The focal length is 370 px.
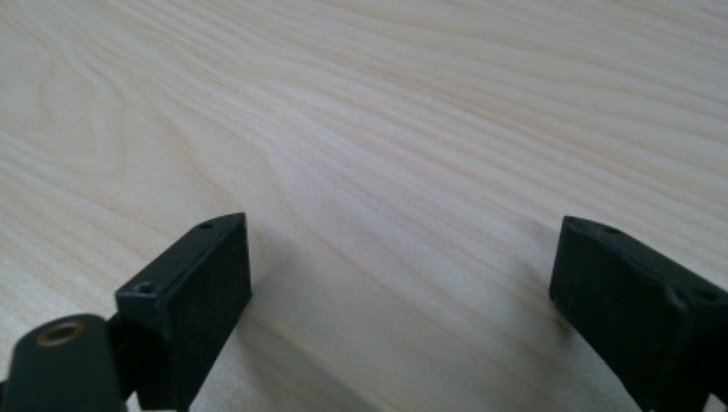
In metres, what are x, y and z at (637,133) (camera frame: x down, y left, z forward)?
(-0.025, -0.094, 0.127)

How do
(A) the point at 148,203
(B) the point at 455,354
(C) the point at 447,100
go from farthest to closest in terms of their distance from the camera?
(C) the point at 447,100 → (A) the point at 148,203 → (B) the point at 455,354

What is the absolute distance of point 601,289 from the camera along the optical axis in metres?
0.071

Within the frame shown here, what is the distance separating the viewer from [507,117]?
0.130m

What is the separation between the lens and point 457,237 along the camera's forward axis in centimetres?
10.8

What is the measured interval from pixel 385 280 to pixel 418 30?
10.8 centimetres

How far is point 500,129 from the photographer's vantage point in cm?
12.8

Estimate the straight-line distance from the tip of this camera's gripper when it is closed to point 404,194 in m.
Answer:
0.011

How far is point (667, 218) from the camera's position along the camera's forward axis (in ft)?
0.364

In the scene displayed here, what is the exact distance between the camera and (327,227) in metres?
0.109

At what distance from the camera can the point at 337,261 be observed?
10.4cm

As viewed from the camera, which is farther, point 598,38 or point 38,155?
point 598,38

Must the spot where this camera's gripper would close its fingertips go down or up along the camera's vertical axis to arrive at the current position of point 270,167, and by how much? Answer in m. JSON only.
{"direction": "up", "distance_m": 0.019}

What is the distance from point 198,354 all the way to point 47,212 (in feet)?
0.277

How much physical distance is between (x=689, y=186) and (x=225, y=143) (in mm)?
149

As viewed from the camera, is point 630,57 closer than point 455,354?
No

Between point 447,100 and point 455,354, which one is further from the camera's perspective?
point 447,100

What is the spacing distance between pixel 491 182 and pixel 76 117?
143mm

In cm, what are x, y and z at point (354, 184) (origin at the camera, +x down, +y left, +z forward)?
(-0.7, 0.3, 11.7)

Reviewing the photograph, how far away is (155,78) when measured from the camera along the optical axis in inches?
5.48

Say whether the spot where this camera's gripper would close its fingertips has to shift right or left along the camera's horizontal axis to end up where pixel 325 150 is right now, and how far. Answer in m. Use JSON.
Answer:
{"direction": "left", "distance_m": 0.021}

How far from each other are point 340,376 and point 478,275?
45mm

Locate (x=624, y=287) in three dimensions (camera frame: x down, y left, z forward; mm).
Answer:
(14, -46, 65)

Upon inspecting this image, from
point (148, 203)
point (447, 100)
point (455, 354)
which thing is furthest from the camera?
point (447, 100)

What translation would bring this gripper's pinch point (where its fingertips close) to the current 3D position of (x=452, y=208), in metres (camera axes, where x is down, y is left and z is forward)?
(-0.006, -0.018, 0.000)

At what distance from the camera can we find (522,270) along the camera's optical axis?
10.3 centimetres

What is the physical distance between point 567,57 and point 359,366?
0.138 m
